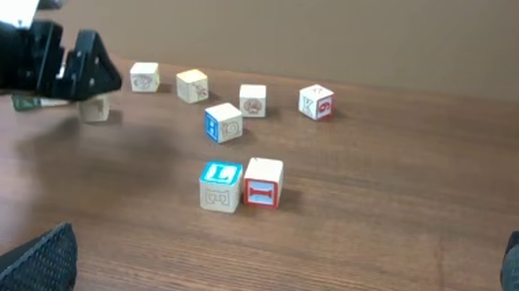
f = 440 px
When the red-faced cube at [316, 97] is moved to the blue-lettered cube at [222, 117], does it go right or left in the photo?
left
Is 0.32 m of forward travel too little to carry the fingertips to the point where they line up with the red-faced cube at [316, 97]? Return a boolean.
true
